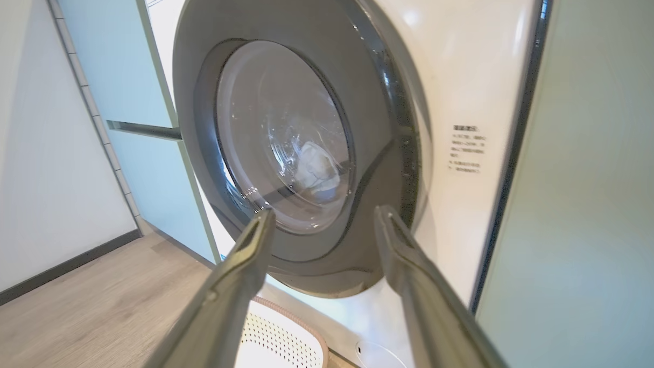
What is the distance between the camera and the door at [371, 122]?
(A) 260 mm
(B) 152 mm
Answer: (A)
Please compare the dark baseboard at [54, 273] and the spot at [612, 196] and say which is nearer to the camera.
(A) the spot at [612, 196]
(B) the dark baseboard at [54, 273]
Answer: (A)
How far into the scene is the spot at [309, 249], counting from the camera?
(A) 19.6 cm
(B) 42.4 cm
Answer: (B)
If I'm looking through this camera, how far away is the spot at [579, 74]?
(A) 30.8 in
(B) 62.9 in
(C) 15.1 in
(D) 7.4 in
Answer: (D)
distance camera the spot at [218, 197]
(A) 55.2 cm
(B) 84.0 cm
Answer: (A)
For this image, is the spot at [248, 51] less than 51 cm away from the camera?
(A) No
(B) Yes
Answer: (B)
